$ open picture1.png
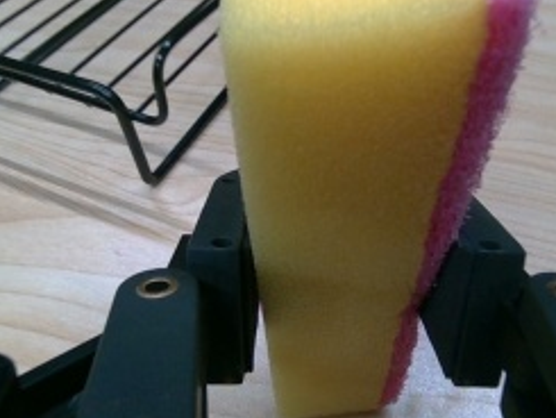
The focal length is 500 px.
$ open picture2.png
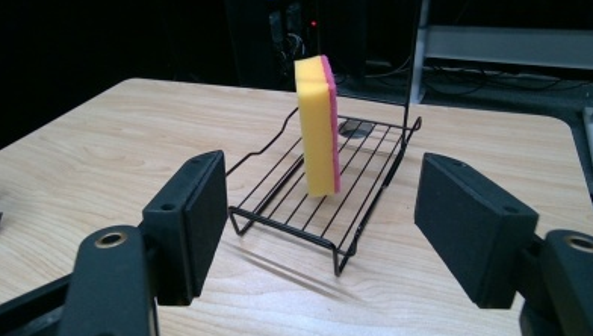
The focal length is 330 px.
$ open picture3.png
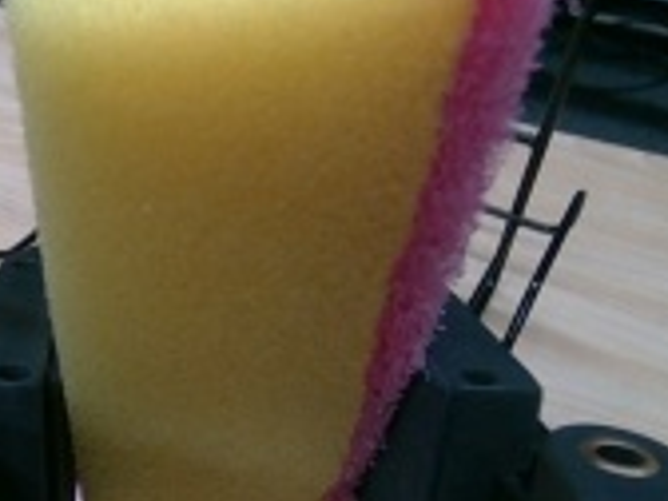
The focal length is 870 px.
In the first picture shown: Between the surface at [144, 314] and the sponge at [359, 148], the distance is 1.4 inches.
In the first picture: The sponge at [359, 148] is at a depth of 2.0 inches.
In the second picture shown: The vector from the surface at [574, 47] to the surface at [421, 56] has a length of 22.3 inches.
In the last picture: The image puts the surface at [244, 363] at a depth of 2.4 inches.
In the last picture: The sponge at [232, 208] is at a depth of 2.0 inches.
